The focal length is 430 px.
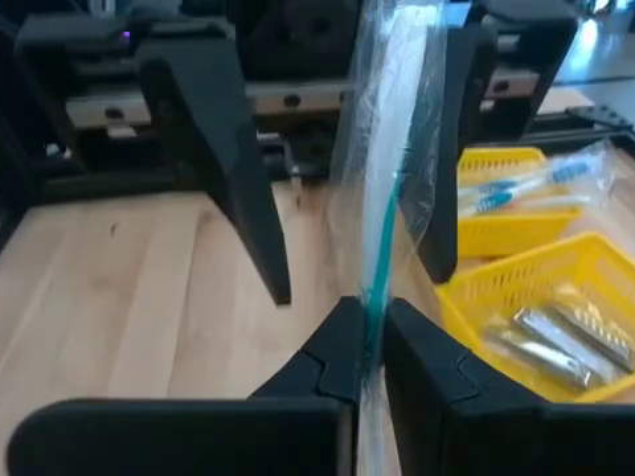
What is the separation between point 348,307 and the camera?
0.097 m

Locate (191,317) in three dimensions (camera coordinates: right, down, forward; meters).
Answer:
(-0.106, 0.068, 0.368)

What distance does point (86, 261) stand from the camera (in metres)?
0.428

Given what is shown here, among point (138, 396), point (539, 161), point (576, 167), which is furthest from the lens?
point (539, 161)

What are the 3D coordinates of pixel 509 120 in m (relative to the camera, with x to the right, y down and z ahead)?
(0.085, -0.052, 0.186)

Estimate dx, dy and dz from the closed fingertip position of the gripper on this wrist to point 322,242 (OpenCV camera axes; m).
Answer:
(-0.011, -0.015, 0.319)

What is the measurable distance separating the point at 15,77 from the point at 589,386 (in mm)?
578

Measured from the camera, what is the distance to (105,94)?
0.148 m

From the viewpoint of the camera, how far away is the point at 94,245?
0.446 metres

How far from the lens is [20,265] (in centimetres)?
42.9

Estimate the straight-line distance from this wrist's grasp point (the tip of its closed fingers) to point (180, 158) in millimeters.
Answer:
86

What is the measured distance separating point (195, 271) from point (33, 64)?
0.954 ft

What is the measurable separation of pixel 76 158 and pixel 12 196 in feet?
1.335

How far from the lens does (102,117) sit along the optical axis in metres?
0.150

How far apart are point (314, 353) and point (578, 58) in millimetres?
3586

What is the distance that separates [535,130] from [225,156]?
1.803ft

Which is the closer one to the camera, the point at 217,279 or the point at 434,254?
the point at 434,254

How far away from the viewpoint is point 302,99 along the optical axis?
15.9 centimetres

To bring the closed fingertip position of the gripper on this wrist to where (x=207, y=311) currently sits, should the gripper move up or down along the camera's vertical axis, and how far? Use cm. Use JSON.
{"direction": "down", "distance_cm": 4.3}

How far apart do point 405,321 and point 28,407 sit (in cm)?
33.7

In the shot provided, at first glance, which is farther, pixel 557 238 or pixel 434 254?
pixel 557 238

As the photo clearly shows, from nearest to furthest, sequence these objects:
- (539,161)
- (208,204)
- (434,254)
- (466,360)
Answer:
(466,360) < (434,254) < (539,161) < (208,204)

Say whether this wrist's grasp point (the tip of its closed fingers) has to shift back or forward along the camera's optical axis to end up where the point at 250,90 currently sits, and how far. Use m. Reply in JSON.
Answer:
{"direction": "forward", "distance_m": 0.045}

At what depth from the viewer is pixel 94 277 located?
16.22 inches

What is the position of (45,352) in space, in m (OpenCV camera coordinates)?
(-0.217, 0.091, 0.351)

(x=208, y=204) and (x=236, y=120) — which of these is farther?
(x=208, y=204)

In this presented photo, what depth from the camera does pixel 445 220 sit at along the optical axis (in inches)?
4.58
